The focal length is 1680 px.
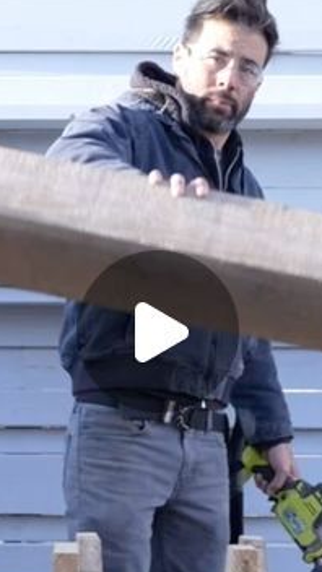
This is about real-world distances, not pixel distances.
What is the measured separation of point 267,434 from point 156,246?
3.80 ft

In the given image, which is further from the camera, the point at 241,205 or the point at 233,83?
the point at 233,83

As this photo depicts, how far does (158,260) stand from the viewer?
82.5 inches

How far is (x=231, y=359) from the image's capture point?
2.91 m

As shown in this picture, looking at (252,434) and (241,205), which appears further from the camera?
(252,434)

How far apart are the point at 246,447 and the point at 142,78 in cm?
74

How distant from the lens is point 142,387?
2830 mm

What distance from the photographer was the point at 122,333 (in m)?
2.80

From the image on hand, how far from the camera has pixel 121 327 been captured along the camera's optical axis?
280cm

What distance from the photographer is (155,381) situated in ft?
9.25

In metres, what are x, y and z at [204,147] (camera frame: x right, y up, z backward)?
(0.07, 0.24, -2.92)

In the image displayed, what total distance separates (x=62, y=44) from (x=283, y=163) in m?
0.54

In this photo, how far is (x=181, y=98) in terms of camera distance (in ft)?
9.40

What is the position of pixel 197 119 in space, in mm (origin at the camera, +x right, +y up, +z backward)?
(62, 283, -2866)

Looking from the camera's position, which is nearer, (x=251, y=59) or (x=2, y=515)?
(x=251, y=59)

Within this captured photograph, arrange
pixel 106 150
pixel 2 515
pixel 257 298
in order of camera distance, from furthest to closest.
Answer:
pixel 2 515, pixel 106 150, pixel 257 298

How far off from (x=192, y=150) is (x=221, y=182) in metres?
0.10

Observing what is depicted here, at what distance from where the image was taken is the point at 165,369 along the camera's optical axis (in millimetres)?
2810

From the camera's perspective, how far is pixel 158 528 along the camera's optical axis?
305 cm

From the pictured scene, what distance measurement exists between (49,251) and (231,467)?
1.18 meters

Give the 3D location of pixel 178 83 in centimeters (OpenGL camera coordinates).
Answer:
(3, 35, -289)

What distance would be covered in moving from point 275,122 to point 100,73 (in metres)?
0.39

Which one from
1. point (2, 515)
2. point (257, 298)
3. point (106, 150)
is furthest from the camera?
point (2, 515)
